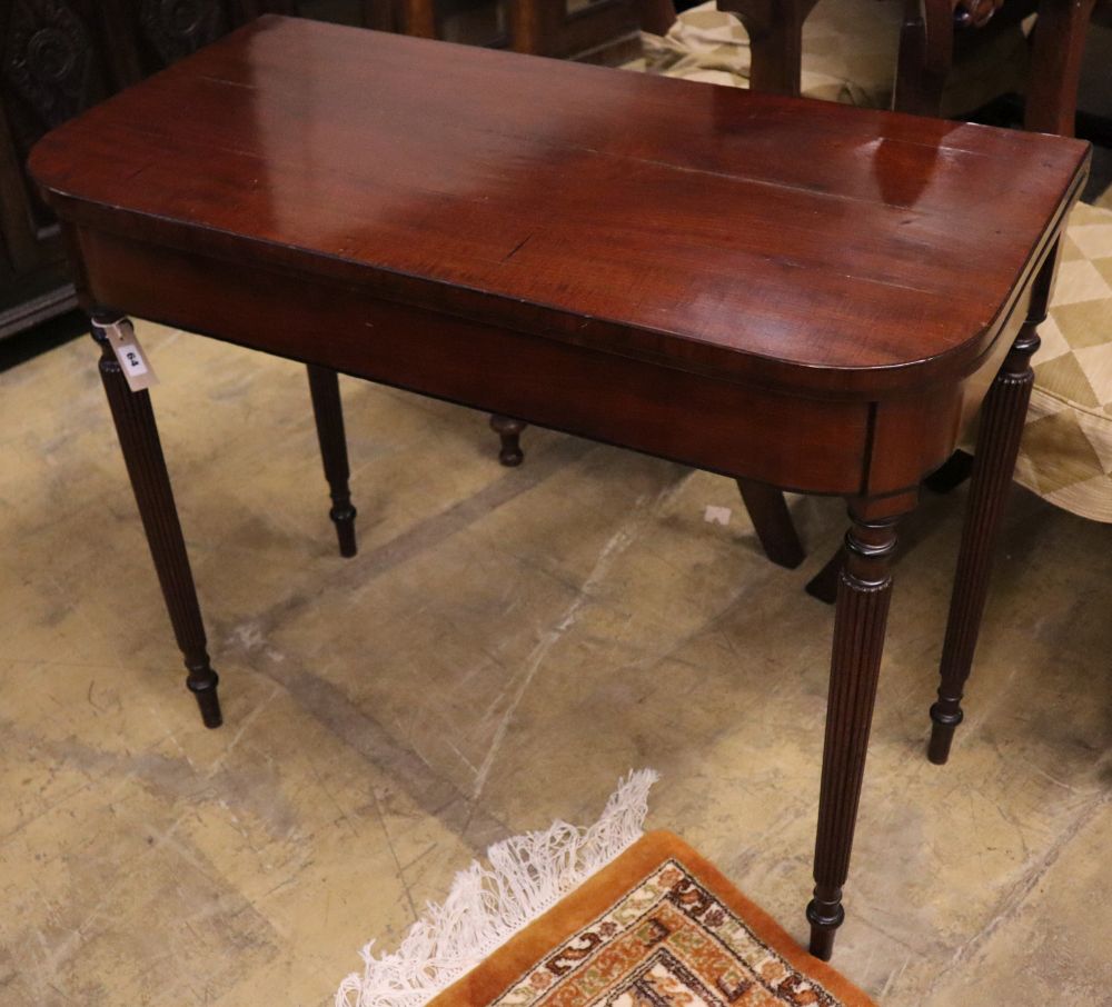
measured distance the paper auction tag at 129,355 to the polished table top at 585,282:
0.52 metres.
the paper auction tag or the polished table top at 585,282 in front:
The polished table top.
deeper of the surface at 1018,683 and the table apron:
The surface at 1018,683.
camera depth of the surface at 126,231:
1.85 metres.
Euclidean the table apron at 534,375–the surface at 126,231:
0.42 metres.
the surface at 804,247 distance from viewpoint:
1.71 metres.
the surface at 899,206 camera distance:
1.75 metres.
